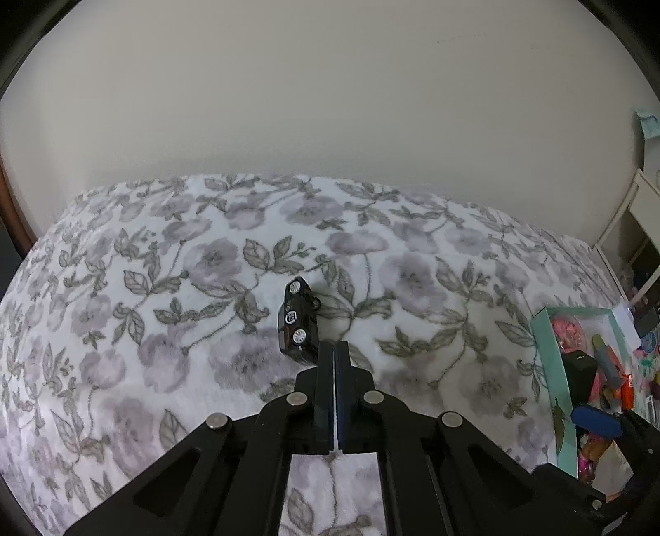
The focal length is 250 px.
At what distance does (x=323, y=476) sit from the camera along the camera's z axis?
13.7cm

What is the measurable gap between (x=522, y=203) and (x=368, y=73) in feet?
1.164

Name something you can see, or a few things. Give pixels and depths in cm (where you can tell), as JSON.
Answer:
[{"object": "teal-rimmed tray", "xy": [545, 349]}, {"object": "white shelf", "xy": [646, 205]}, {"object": "small black toy car", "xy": [298, 321], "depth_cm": 17.8}, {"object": "floral blanket", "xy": [174, 313], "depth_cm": 20.5}]

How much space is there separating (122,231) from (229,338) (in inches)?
10.14

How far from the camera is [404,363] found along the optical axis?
0.195 metres

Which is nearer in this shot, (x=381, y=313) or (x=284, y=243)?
(x=381, y=313)

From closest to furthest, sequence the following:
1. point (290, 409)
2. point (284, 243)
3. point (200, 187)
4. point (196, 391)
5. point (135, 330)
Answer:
point (290, 409) → point (196, 391) → point (135, 330) → point (284, 243) → point (200, 187)

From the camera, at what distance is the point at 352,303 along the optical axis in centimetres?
22.8

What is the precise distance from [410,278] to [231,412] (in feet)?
0.675

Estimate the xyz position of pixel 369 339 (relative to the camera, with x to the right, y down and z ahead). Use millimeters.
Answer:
(34, 47, 208)

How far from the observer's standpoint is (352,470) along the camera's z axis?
141 mm

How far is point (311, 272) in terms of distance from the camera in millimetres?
246

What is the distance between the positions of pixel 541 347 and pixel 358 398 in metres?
0.256

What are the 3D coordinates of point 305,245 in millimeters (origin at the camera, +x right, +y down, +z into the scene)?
(-25, -40, 270)

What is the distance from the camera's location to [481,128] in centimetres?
28.6

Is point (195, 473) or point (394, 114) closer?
point (195, 473)

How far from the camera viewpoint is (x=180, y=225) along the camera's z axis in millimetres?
281

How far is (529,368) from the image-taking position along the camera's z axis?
191mm
